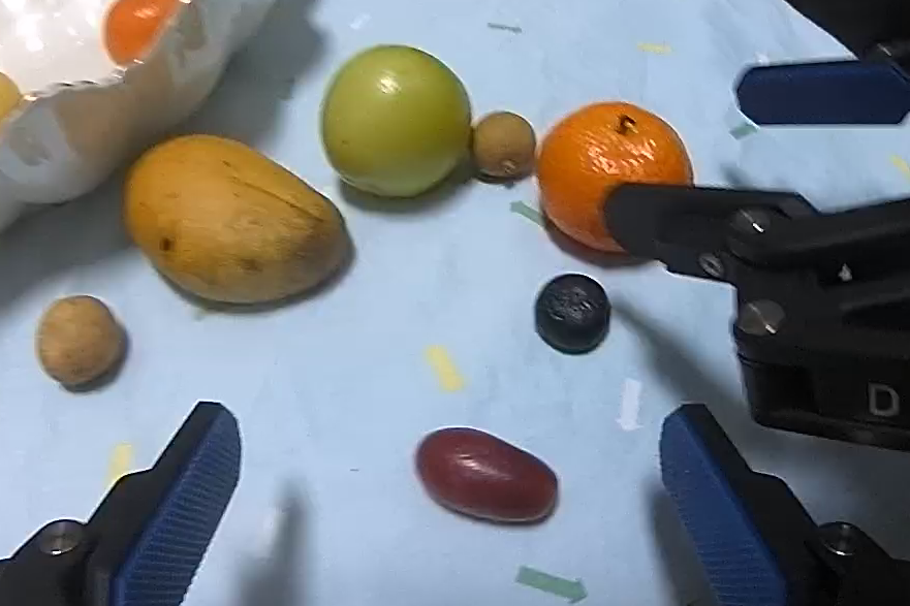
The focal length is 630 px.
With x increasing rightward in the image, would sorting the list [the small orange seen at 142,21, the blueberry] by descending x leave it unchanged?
No.
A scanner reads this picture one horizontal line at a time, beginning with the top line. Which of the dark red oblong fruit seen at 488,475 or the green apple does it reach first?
The green apple.
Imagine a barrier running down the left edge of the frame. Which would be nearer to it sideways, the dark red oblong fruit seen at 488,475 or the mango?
The mango.
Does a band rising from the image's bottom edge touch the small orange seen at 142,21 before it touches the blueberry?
No.
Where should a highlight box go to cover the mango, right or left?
Left.
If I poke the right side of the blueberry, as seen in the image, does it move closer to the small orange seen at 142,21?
Yes.
